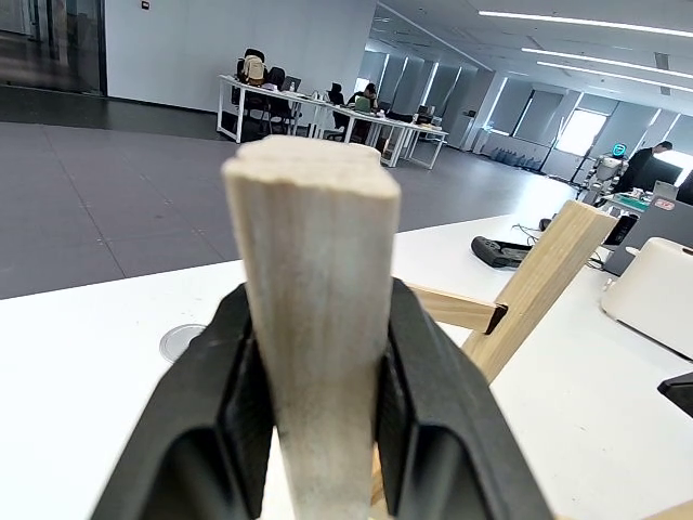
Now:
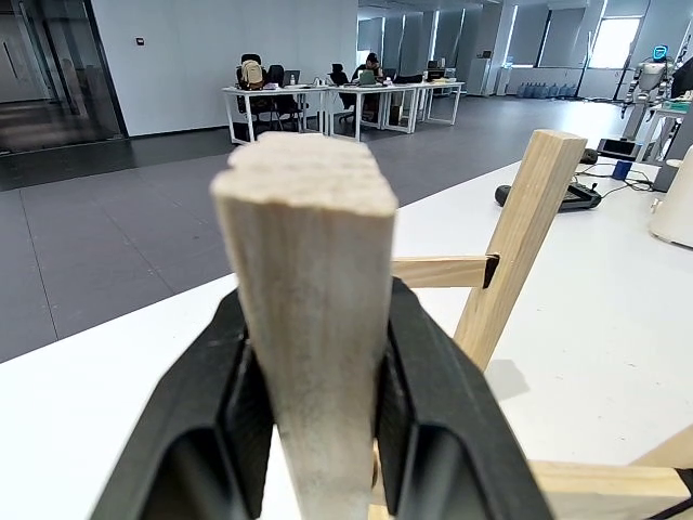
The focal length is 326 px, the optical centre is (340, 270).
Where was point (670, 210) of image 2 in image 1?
[621, 291]
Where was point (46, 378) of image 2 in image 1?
out of view
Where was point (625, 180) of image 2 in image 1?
hidden
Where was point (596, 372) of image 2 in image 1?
[553, 430]
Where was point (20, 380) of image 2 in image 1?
out of view
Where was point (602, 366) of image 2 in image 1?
[559, 426]
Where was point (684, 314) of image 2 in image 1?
[626, 389]
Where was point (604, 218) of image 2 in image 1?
hidden
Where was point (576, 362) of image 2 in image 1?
[537, 418]
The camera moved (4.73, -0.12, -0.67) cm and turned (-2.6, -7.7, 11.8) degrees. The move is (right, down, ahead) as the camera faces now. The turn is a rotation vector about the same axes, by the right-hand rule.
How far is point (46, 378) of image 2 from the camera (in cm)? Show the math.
Match in image 1: out of view, so can't triangulate
Depth ≈ 32.2 cm
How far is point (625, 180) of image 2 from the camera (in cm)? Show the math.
Match in image 1: hidden, so can't triangulate
Depth ≈ 91.0 cm
